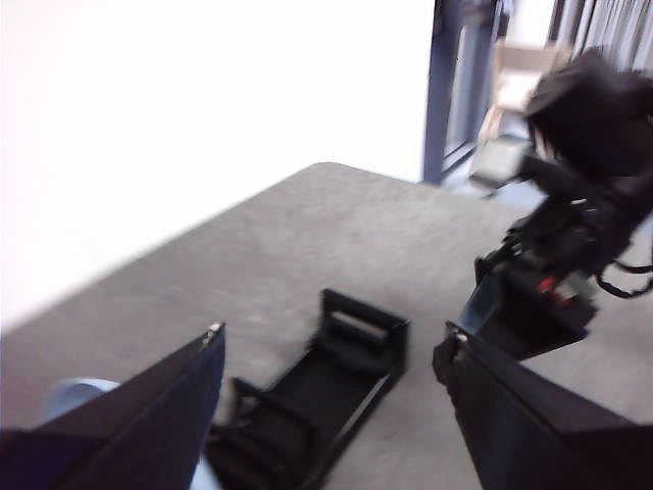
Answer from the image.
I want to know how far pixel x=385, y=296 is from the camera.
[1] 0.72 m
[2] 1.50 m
[1]
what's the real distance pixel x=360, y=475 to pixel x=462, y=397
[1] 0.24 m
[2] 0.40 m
[2]
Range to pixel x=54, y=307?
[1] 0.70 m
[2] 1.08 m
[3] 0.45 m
[1]
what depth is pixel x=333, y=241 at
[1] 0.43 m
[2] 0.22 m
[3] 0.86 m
[3]
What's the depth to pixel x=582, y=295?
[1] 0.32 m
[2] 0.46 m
[1]
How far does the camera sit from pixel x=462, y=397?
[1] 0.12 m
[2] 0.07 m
[1]
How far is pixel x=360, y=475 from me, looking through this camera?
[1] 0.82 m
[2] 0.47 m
[2]
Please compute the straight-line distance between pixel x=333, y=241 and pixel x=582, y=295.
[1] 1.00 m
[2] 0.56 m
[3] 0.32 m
[2]
